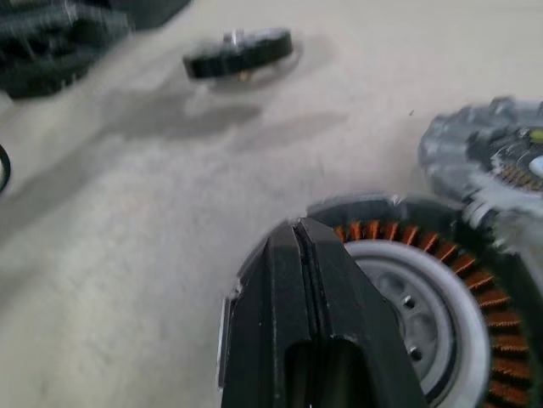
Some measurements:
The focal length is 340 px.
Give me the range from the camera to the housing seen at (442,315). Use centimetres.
About 9.4 cm.

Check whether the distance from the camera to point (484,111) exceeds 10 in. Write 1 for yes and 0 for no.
0

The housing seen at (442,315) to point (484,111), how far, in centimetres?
About 9.9 cm.

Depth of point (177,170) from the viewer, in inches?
About 8.3 in.

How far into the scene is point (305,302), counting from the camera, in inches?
About 2.5 in.

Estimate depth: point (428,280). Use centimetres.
About 10.1 cm.

